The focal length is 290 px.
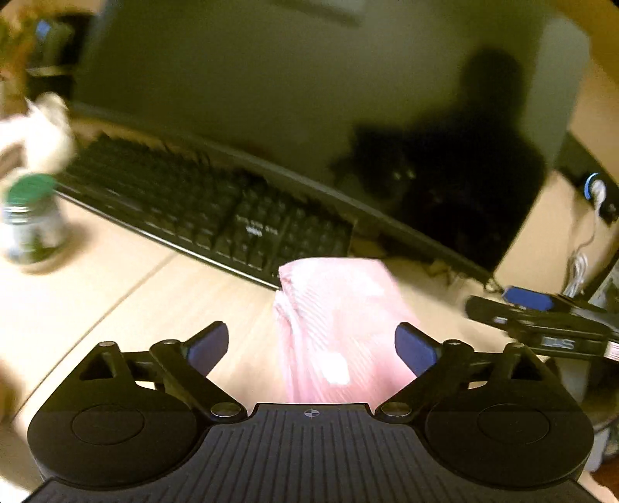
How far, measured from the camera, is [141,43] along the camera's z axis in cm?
26.7

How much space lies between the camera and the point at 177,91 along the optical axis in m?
0.30

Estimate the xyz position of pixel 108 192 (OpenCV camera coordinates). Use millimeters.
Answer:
(-253, -77, 289)

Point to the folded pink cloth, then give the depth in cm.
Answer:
[341, 321], 21.3 cm

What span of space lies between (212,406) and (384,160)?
292 millimetres

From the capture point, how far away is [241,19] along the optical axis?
248 mm

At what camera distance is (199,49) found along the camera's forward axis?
0.27m

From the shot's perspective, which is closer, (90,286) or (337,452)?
(337,452)

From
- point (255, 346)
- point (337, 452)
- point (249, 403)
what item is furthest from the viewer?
point (255, 346)

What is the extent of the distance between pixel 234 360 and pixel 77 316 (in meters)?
0.15

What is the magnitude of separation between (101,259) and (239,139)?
208 millimetres

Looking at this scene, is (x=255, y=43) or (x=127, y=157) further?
(x=127, y=157)

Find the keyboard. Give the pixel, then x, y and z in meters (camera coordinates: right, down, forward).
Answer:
(217, 217), at (-0.110, -0.043, 0.321)

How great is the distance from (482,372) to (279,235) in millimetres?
282

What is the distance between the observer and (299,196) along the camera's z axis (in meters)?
0.38

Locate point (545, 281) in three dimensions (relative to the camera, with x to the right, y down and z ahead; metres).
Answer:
(0.530, 0.060, 0.503)

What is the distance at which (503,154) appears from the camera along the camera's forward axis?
0.26 m

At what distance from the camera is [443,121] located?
265mm

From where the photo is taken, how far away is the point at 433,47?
0.23m
